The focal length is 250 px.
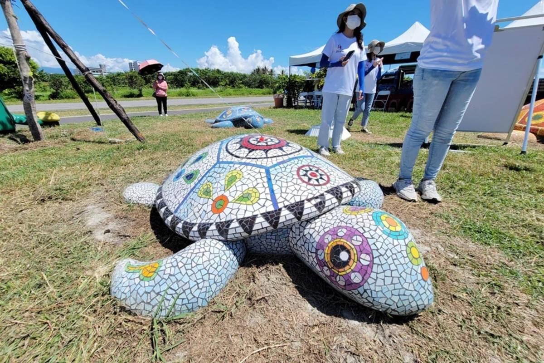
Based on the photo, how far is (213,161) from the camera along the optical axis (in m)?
1.85

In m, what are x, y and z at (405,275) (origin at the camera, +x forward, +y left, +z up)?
(1.25, -0.67, -0.47)

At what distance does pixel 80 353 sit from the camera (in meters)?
1.17

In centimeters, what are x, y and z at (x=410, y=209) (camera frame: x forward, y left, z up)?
(243, -135, -27)

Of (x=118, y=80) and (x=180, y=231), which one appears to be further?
(x=118, y=80)

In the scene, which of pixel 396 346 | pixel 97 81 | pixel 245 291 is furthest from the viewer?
pixel 97 81

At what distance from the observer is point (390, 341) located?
1246 millimetres

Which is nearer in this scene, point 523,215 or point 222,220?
point 222,220

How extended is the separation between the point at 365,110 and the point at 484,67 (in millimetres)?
2356

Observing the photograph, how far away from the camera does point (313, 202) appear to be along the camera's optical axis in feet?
4.83

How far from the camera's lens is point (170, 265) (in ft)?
4.70

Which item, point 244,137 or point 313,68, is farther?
point 313,68

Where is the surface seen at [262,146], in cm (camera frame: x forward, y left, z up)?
(186, 7, 26)

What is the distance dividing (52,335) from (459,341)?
201cm

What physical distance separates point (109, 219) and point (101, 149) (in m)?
2.99

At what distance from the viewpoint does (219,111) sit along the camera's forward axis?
12.5 metres

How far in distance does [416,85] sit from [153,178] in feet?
10.4

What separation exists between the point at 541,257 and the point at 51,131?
877 centimetres

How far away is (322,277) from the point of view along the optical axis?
1495 mm

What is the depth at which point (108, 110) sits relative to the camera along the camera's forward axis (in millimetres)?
13367

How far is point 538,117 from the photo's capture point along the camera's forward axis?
5.81 m

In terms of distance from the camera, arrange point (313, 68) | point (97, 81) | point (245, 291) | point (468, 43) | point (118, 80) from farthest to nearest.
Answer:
point (118, 80), point (313, 68), point (97, 81), point (468, 43), point (245, 291)

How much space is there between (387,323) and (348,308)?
204 mm
